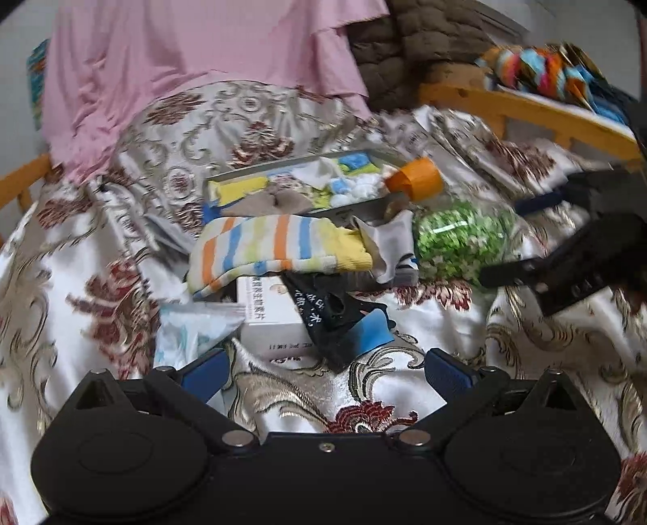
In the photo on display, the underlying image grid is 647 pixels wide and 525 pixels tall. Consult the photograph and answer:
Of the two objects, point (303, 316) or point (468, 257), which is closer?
point (303, 316)

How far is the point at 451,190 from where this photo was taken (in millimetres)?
452

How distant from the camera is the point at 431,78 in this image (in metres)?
0.72

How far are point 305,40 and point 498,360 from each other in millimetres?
1115

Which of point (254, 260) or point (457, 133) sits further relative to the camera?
point (457, 133)

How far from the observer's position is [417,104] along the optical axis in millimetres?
791

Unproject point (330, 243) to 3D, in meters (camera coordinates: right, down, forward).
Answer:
(0.002, -0.032, 0.269)

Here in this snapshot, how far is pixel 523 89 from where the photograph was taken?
1.667 ft

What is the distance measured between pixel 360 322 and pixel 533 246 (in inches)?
10.48

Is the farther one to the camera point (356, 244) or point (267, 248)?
point (356, 244)

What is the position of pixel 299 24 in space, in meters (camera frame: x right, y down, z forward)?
(-0.104, -0.928, 0.805)

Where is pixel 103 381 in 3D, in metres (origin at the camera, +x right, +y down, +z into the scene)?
(-0.072, 0.033, 0.073)

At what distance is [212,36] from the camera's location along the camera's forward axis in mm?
735

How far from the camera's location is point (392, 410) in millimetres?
167

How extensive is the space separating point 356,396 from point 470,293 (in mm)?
190

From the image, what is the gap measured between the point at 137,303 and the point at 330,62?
2.775ft

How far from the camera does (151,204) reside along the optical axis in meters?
0.42

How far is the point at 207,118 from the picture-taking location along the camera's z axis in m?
0.58

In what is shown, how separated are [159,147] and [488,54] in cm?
86.5

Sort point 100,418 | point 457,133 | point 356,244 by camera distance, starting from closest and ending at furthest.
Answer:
point 100,418
point 356,244
point 457,133

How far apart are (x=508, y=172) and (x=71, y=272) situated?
64.5 centimetres

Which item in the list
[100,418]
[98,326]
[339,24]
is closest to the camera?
[100,418]

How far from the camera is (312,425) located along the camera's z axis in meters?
0.15
